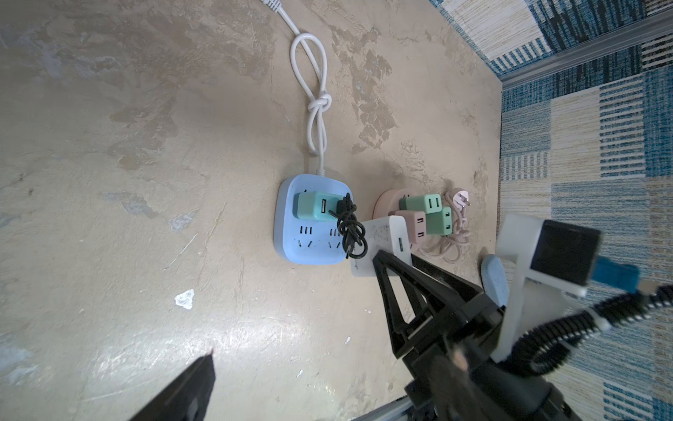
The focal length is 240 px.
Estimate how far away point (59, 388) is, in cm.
18.6
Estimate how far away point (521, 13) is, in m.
0.53
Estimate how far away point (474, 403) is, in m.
0.07
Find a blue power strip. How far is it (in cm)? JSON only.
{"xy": [307, 241], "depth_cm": 27.8}
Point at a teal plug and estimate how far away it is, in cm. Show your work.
Position in the image: (316, 204)
Endpoints: (318, 220), (321, 192)
Size in pixels = √((321 − 318)² + (220 − 192)²) = 28 px
Real size ≈ 2.9 cm
Distance = focal length × real size ÷ size in pixels = 240 × 2.9 ÷ 28 = 24.9 cm
